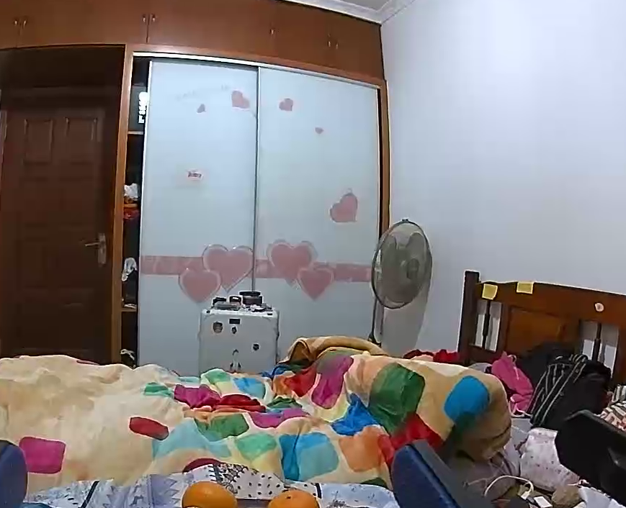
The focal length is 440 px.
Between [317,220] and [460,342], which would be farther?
[317,220]

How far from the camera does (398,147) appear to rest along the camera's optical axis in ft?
8.485

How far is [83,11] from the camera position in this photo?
2006 millimetres

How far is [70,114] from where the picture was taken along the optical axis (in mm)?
2537

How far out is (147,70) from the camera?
7.249 feet

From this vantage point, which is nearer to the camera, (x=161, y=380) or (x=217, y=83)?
(x=161, y=380)

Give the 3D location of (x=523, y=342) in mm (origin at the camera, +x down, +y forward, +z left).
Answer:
(307, 1588, -846)

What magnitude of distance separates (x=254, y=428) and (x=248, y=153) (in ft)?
5.881

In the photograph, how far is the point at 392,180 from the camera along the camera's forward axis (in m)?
2.643

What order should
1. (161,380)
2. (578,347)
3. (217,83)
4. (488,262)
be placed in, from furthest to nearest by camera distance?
(217,83), (488,262), (578,347), (161,380)

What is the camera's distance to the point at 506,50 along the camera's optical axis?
169.5cm

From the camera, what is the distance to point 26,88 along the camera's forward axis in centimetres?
240.9

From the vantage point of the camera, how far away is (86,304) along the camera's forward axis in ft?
8.322

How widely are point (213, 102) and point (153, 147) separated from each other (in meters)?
0.425

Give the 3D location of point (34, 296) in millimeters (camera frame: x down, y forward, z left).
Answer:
(232, 2423, 1768)

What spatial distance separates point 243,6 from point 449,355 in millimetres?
2185

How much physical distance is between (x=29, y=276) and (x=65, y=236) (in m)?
0.360

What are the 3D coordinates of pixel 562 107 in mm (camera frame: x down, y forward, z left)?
(-579, 1441, -979)

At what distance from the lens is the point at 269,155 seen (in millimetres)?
2428

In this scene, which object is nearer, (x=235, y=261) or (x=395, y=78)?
(x=235, y=261)

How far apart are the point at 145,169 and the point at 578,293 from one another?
207.6 centimetres

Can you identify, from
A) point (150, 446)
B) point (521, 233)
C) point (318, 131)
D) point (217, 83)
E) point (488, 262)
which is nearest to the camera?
point (150, 446)

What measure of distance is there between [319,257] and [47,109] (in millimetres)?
2042
